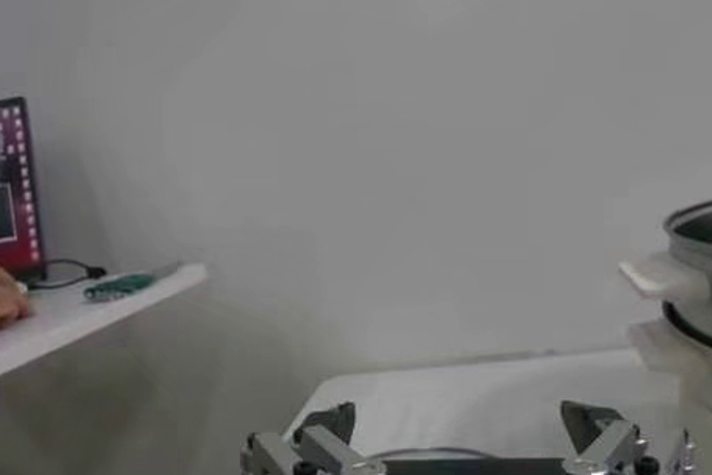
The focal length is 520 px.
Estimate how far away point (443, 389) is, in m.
0.689
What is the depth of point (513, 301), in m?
0.733
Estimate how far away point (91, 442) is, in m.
0.904
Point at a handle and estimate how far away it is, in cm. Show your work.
Pixel: (664, 279)
Opposite edges: (626, 277), (706, 277)
Span in the image = 706 - 626 = 80 px
Actual span ≈ 5.6 cm
Distance from the camera = focal length * actual span / span in the image = 520 * 5.6 / 80 = 36.4 cm
